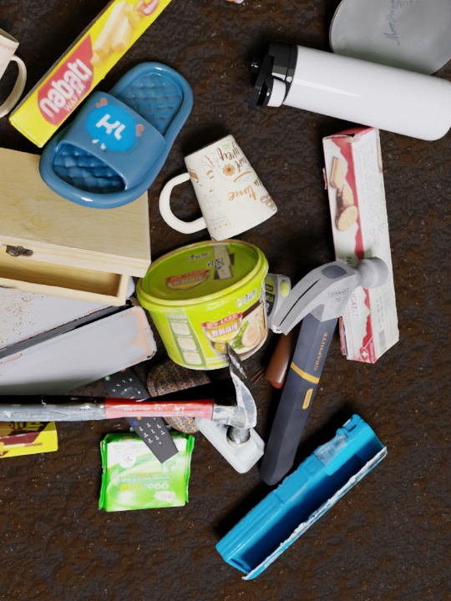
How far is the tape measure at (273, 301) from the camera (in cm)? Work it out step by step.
Opposite edges: (271, 272), (271, 329)
True span across the view ≈ 6.6 cm
Span in pixels = 329 − 272 = 57 px
Focal length ≈ 770 px
Depth = focal length × true span / span in pixels = 770 × 6.6 / 57 = 89.2 cm
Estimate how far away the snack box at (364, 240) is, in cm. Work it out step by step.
Opposite edges: (349, 129), (371, 362)
True span across the view ≈ 28.0 cm
Span in pixels = √((371 − 349)² + (362 − 129)²) = 234 px
Depth = focal length × true span / span in pixels = 770 × 28.0 / 234 = 92.1 cm
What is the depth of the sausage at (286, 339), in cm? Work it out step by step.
Opposite edges: (279, 274), (276, 388)
True span across the view ≈ 13.8 cm
Span in pixels = √((279 − 276)² + (388 − 274)²) = 114 px
Depth = focal length × true span / span in pixels = 770 × 13.8 / 114 = 93.2 cm
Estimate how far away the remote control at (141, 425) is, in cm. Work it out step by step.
Opposite edges: (115, 373), (172, 457)
True span across the view ≈ 11.8 cm
Span in pixels = √((172 − 115)² + (457 − 373)²) = 102 px
Depth = focal length × true span / span in pixels = 770 × 11.8 / 102 = 89.1 cm
